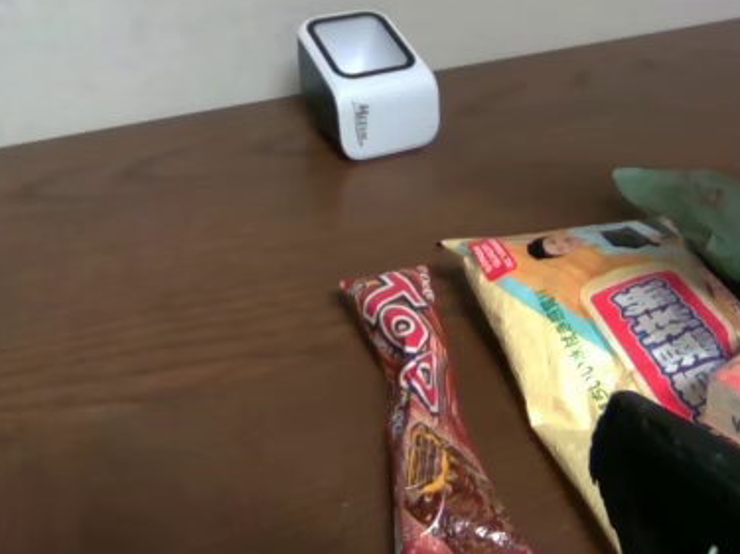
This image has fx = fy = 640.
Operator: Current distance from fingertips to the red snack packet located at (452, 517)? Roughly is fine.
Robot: The red snack packet located at (452, 517) is 17 cm away.
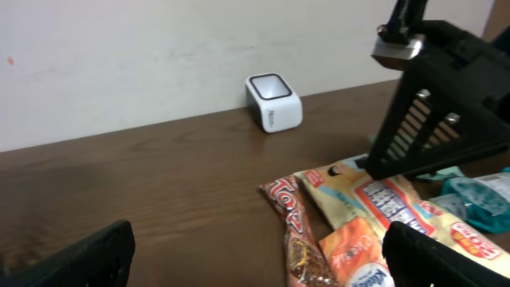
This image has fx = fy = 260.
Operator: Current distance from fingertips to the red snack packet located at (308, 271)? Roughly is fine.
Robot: The red snack packet located at (308, 271) is 18 cm away.
